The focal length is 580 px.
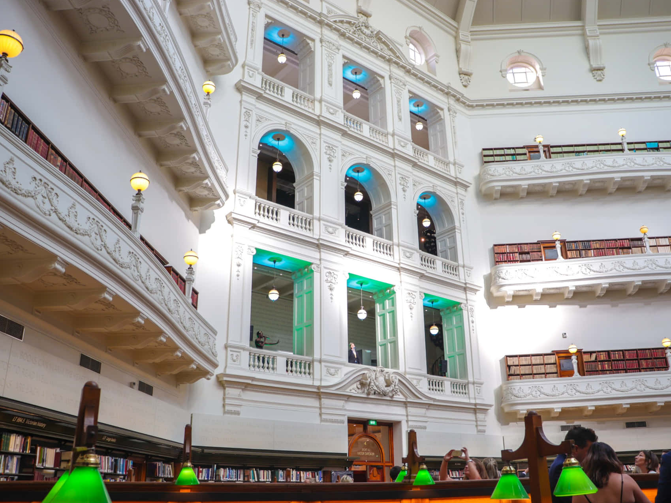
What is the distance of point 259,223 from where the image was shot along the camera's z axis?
14.8 meters

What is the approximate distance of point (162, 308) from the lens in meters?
8.72

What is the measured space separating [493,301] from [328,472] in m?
8.93

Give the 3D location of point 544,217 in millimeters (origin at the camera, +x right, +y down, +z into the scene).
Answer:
(7757, -1254, 21460)

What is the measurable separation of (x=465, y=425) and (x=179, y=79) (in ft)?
41.8

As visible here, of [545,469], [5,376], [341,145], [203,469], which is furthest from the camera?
[341,145]

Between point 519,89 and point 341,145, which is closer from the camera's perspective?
point 341,145

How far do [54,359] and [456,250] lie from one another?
14.6 meters

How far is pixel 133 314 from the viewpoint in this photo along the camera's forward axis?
815 cm

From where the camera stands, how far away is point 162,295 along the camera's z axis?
9.01m

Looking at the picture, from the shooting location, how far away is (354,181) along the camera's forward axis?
69.1 ft

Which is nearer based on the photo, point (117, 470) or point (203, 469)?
point (117, 470)

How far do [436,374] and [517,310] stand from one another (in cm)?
398

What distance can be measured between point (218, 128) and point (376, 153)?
224 inches

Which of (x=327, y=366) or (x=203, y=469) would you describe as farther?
(x=327, y=366)

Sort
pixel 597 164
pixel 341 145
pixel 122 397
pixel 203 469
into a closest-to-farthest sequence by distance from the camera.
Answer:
pixel 122 397
pixel 203 469
pixel 341 145
pixel 597 164

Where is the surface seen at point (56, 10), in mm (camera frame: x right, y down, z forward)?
(-3820, -3311, 8099)

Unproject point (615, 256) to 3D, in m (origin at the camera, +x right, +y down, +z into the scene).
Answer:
(9.53, 0.17, 19.60)

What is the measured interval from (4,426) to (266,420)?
7.20 meters

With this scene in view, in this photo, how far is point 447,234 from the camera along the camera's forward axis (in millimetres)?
20357

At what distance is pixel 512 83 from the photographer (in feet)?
77.3

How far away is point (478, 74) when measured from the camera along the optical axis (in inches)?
920

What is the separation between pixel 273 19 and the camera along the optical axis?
17.4 meters
